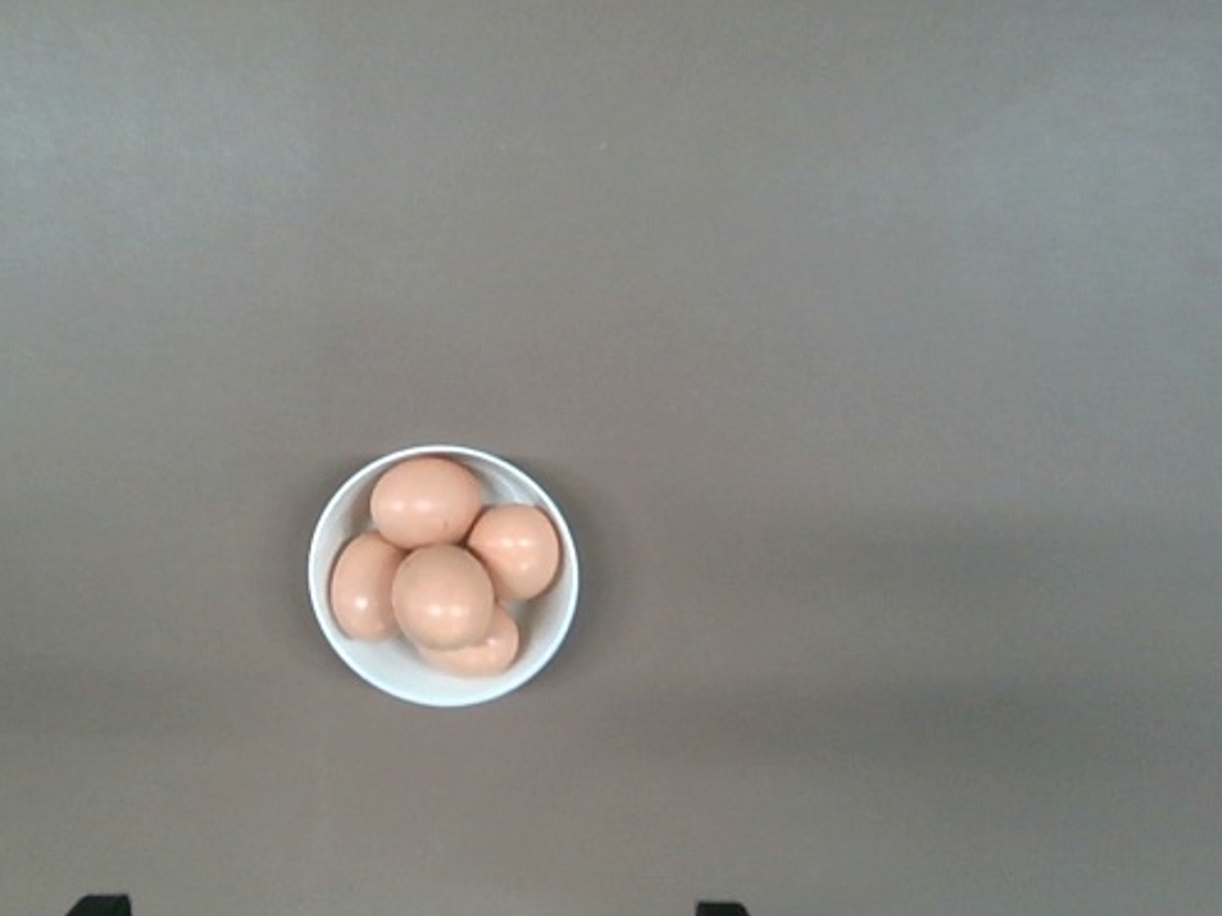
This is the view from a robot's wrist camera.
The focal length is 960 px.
Estimate the camera's range to the white bowl near (393, 667). Report lengths in centimeters. Answer in a sentence.
Answer:
From the lens, the white bowl near (393, 667) is about 43.9 centimetres away.
Edge to edge, how wide is the egg near (443, 596) (centimeters)? Answer in a sentence.
Answer:
From the image, the width of the egg near (443, 596) is estimated at 4.1 centimetres.
the white bowl near (393, 667) how wide
Report lengths in centimeters. Answer in a sentence.
Answer:
Side to side, the width of the white bowl near (393, 667) is about 11.9 centimetres.
